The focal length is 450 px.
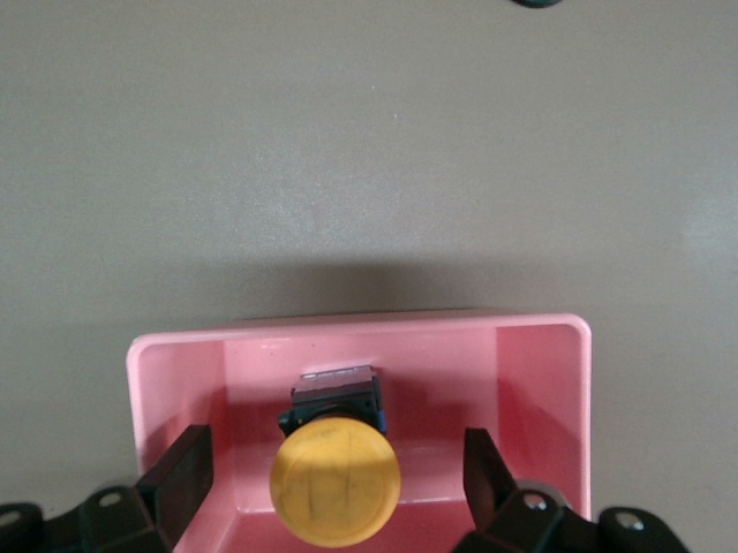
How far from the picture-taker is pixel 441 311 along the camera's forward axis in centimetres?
20.8

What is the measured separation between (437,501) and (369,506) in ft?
0.332

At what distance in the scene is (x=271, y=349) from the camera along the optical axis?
8.13 inches

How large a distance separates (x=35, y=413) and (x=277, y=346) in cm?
11.7

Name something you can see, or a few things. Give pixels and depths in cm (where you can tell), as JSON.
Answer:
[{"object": "pink bin", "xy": [345, 327]}, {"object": "yellow button", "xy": [336, 480], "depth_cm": 13.0}]

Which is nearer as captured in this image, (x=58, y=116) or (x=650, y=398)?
(x=58, y=116)

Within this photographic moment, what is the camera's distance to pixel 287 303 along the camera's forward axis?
20.8 centimetres

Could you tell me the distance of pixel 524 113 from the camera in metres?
0.208

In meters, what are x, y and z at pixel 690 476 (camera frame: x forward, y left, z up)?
(0.225, -0.162, -0.101)

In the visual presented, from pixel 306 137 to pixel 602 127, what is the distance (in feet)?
0.460

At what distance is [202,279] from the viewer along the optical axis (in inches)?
8.10

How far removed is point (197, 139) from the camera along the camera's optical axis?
20.2 cm

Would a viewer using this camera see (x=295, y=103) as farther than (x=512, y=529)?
Yes

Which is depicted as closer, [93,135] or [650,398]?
[93,135]

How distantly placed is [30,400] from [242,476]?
0.104 m

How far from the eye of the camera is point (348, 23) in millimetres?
202

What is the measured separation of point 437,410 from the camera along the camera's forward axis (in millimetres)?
213

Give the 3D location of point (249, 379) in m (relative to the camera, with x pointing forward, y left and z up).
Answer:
(0.207, 0.057, -0.047)
